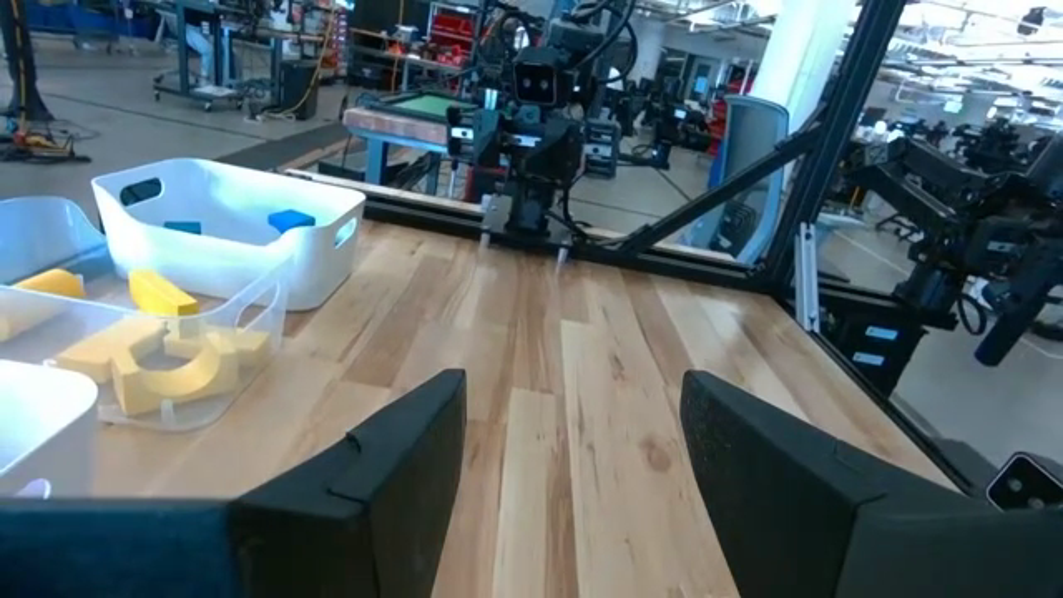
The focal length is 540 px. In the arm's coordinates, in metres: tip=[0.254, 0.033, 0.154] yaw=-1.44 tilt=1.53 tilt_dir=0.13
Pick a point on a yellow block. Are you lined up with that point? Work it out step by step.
Yellow block: at (160, 299)
Going straight down, the gripper lands: below the picture
Gap right in the picture: about -0.255 m
Gap up in the picture: about 0.251 m
Picture right, in the arm's axes = (cos(yaw), sin(yaw)) = (cos(-1.44), sin(-1.44)) = (0.130, -0.991)
Picture up, in the arm's axes = (-sin(yaw), cos(yaw)) = (0.991, 0.130)
Move = gap right * picture right + gap up * picture up = -0.255 * (0.130, -0.991) + 0.251 * (0.991, 0.130) = (0.216, 0.285) m
New position = tip + move = (0.254, 0.033) + (0.216, 0.285) = (0.470, 0.318) m
Length of the move = sqrt(0.216^2 + 0.285^2) = 0.358 m
Lined up (within 0.02 m)? 0.358 >= 0.02, so no
